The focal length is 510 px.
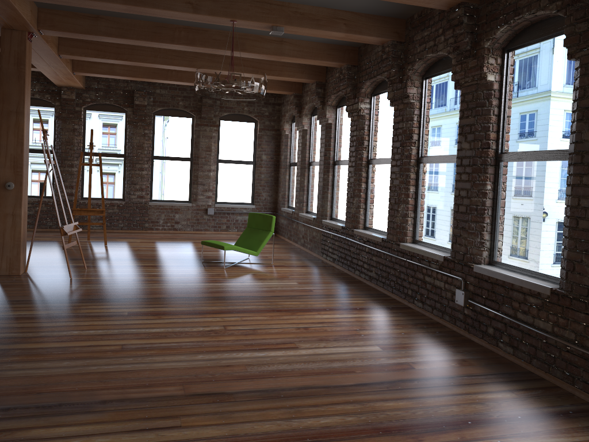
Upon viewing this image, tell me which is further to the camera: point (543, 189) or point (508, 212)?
point (508, 212)

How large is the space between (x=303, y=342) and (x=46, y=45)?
556 centimetres

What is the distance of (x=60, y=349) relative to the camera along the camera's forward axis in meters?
3.97

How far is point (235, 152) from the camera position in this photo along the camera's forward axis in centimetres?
1219

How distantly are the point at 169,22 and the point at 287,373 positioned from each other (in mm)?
4999

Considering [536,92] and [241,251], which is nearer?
[536,92]

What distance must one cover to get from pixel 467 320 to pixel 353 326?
108cm

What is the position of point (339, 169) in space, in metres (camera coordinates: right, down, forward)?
(0.77, -0.48, 8.77)

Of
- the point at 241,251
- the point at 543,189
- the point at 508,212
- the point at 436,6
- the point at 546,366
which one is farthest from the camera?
the point at 241,251

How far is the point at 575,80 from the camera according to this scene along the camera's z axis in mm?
3756

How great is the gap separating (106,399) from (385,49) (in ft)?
16.2

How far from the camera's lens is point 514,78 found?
460 cm

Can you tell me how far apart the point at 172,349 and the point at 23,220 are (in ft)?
11.9

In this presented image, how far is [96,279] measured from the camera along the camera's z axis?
6.45 meters

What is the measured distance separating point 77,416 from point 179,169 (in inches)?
363

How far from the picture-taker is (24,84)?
252 inches

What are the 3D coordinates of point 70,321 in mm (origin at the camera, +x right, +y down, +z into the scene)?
(-2063, 1141, 4691)

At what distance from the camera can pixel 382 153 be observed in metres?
7.18

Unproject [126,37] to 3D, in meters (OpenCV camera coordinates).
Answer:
(-2.21, -2.10, 6.69)

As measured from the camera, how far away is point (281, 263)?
27.2ft

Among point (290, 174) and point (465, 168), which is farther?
point (290, 174)

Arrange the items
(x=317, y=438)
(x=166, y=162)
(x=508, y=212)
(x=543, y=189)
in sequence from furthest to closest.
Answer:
(x=166, y=162) → (x=508, y=212) → (x=543, y=189) → (x=317, y=438)

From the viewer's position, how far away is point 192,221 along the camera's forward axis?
11833mm
